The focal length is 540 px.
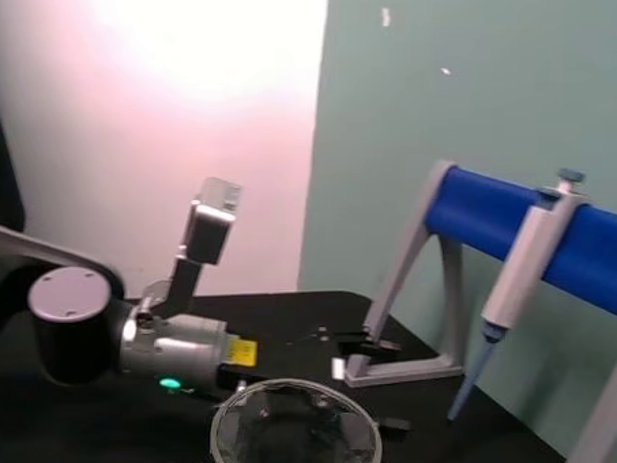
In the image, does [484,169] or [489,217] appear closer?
[489,217]

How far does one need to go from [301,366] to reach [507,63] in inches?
17.55

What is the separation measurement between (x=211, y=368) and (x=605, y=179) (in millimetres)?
407

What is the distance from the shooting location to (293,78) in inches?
42.83

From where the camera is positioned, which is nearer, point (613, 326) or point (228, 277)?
point (613, 326)

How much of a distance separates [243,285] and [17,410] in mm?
703

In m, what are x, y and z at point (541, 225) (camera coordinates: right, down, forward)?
(0.184, -0.004, 0.441)

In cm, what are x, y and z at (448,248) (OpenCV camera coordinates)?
(16.2, 2.1, 63.9)

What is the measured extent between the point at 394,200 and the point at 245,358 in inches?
20.30

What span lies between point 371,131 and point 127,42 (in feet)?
1.518

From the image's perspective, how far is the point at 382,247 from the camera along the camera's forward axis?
89.7cm

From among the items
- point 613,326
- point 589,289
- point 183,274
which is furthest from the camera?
point 613,326

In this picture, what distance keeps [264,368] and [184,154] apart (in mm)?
730

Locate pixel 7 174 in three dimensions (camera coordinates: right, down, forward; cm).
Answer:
(-46.9, -8.9, 80.3)

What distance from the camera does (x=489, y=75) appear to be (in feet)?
2.209

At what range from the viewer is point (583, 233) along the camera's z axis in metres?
0.437

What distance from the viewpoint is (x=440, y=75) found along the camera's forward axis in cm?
76.0

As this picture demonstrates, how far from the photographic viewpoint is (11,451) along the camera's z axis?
1.470ft

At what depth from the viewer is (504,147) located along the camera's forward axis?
25.61 inches

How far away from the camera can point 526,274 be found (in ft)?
1.468

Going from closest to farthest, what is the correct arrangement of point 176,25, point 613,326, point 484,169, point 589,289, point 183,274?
1. point 183,274
2. point 589,289
3. point 613,326
4. point 484,169
5. point 176,25

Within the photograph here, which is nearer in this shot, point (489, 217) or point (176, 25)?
point (489, 217)

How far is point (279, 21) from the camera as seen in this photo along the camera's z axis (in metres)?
1.045
